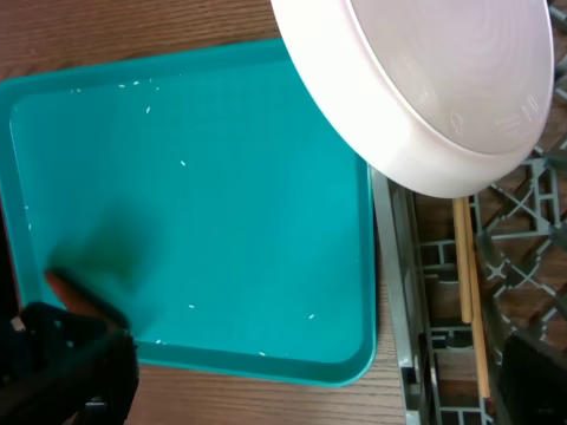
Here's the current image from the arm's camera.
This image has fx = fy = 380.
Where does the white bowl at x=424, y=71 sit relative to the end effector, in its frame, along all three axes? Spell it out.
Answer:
four centimetres to the right; six centimetres up; nine centimetres forward
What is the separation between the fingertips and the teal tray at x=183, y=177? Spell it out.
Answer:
thirty-one centimetres
